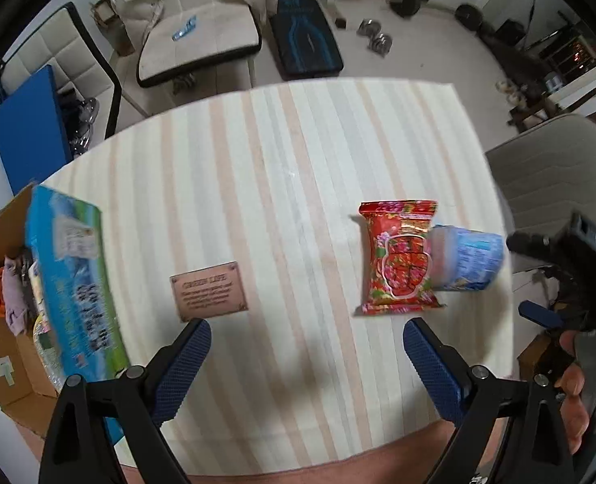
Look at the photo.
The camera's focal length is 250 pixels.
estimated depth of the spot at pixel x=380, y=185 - 251 millimetres.
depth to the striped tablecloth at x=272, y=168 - 244 millimetres.
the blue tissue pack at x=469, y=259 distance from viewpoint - 208 millimetres.
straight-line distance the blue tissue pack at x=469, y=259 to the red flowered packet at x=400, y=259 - 79 millimetres.
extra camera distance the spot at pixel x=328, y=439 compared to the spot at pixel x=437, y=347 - 146 millimetres.
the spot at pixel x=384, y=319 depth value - 240 millimetres.
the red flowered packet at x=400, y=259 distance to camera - 216 millimetres.
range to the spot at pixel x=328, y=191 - 246 millimetres.
